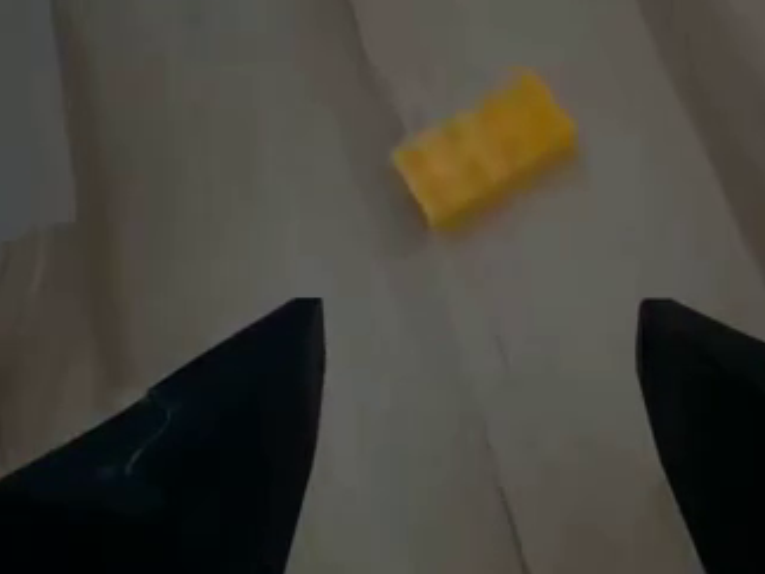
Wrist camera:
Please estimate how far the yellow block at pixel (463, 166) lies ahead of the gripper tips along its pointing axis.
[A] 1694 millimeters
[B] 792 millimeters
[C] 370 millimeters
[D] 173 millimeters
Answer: [D]
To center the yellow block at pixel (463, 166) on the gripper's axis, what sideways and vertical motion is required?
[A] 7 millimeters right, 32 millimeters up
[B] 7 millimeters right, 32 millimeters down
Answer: [B]
